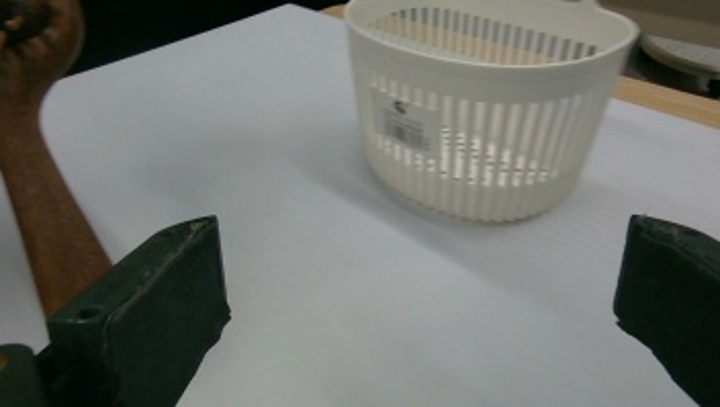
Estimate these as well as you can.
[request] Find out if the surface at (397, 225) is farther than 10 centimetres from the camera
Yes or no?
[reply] yes
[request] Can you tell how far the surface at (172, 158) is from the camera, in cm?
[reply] Looks like 33.7 centimetres.
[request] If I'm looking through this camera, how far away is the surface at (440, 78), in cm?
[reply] Maybe 20.7 centimetres.
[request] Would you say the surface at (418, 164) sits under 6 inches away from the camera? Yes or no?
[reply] no
